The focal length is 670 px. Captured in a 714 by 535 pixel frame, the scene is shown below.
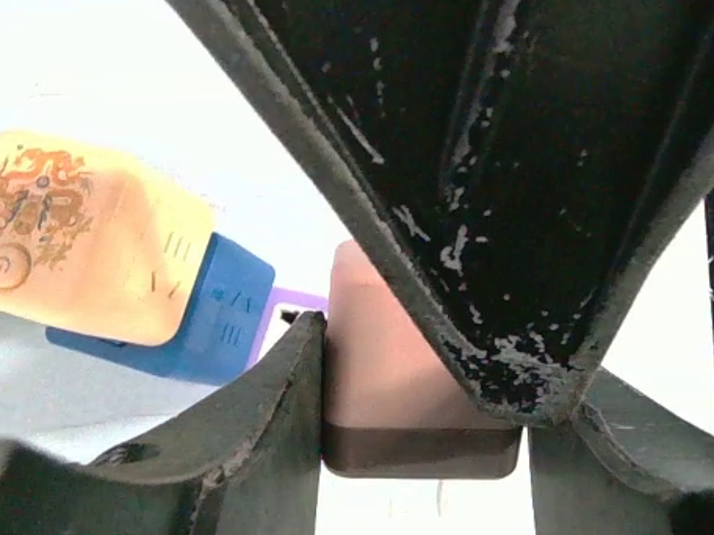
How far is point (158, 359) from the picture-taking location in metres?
0.26

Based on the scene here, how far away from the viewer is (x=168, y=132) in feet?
1.35

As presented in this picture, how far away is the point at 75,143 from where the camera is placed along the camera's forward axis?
0.22 meters

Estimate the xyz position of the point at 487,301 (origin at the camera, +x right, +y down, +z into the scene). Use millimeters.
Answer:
(15, 4, 75)

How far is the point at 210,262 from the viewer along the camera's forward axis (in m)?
0.27

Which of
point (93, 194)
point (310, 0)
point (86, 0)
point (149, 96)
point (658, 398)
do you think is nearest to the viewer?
point (310, 0)

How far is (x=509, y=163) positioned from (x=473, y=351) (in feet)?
0.09

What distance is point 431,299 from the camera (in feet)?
0.25

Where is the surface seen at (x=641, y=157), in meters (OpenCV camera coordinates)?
(0.027, -0.011, 0.062)

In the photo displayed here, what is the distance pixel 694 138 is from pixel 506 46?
2.0 centimetres

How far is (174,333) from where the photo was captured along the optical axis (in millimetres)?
256

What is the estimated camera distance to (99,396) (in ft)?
1.19

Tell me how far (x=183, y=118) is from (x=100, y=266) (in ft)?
0.72

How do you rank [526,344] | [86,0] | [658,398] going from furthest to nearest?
[86,0]
[658,398]
[526,344]

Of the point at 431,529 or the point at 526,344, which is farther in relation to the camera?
the point at 431,529

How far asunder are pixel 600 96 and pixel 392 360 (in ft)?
0.21

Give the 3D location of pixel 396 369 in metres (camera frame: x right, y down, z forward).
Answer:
(0.007, 0.016, 0.106)

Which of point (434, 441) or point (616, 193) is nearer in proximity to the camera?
point (616, 193)

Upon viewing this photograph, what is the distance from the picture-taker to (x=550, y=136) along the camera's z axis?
61 millimetres

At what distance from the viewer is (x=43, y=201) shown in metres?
0.22

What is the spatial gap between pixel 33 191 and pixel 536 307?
0.623 ft

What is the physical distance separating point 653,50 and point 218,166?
1.172 feet

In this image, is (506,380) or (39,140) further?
(39,140)
